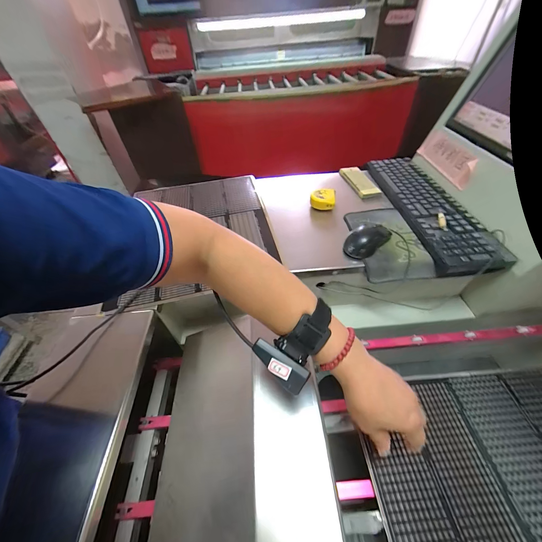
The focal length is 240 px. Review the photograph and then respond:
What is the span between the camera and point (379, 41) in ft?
6.09

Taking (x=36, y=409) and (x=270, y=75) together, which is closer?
(x=36, y=409)

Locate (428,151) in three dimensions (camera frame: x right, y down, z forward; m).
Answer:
(0.423, -0.322, 0.655)

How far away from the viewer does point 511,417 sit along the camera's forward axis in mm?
361

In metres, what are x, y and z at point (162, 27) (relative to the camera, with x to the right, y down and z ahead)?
(-0.724, -1.620, 1.623)

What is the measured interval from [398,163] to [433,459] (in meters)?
0.69

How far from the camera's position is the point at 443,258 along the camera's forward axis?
0.43 metres

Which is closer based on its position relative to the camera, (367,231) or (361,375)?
(361,375)

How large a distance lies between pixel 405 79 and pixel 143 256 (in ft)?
5.99

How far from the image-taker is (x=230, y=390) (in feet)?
1.15

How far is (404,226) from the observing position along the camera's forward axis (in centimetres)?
52.8

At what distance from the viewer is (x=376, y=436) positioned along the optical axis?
269 millimetres

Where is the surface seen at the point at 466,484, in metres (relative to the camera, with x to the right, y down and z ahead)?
(0.252, 0.275, 0.313)

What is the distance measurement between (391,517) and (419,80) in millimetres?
1919

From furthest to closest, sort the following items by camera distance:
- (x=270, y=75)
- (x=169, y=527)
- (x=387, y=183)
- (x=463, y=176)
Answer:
(x=270, y=75) → (x=387, y=183) → (x=463, y=176) → (x=169, y=527)

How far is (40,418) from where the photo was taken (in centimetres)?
35.4

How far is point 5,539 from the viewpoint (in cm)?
25.8

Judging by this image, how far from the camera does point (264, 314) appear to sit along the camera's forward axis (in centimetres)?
26.5

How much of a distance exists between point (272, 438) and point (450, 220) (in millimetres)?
525

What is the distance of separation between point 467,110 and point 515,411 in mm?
618

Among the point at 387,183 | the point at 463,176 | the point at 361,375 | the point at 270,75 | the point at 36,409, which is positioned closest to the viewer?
the point at 361,375

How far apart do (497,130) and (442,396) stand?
526mm

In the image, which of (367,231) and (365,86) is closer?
(367,231)
